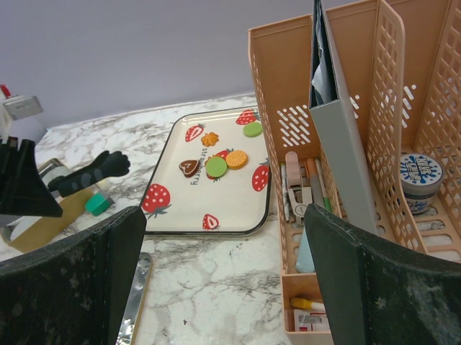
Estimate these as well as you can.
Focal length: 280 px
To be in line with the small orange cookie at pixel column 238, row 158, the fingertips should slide 1.9 centimetres to the right.
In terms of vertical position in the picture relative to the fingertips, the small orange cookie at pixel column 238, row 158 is further up.
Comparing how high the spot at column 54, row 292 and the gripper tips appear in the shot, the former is lower.
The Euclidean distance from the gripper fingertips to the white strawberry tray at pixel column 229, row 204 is 38.5 centimetres.
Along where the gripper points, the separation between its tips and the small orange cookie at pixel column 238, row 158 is 32.8 centimetres.
